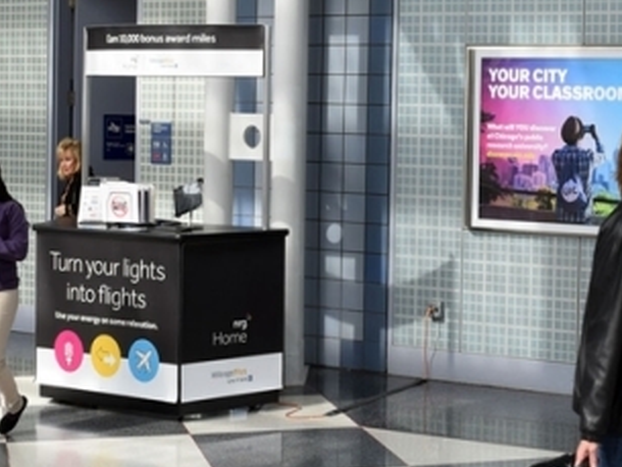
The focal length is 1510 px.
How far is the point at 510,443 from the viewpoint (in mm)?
7503

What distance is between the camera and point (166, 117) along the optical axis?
10.5m

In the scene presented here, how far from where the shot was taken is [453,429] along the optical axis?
7841 millimetres

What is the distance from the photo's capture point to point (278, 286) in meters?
8.36

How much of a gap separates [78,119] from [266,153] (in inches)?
127

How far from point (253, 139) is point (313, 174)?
89 centimetres

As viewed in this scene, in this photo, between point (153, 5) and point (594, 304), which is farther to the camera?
point (153, 5)

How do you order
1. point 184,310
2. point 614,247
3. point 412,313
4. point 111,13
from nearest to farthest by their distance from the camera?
point 614,247, point 184,310, point 412,313, point 111,13

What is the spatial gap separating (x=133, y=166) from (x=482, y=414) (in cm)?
421

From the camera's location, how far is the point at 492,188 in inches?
359

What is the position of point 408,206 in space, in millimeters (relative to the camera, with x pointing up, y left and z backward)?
(167, -614, -9484)

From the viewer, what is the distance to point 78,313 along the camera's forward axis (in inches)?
328

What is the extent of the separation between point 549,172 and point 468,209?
0.59m

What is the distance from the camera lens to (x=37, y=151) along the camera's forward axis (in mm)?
11284

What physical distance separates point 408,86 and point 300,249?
126cm

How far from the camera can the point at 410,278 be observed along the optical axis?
950 cm

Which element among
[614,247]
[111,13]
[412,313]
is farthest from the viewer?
[111,13]

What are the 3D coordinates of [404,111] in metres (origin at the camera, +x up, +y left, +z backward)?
(0.77, -0.59, -9.47)

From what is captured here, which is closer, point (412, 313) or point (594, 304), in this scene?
point (594, 304)

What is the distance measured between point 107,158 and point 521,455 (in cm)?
511

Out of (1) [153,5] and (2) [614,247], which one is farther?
(1) [153,5]

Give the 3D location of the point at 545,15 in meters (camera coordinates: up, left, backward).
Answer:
(1.30, -1.40, -8.92)

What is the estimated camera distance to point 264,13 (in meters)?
9.94
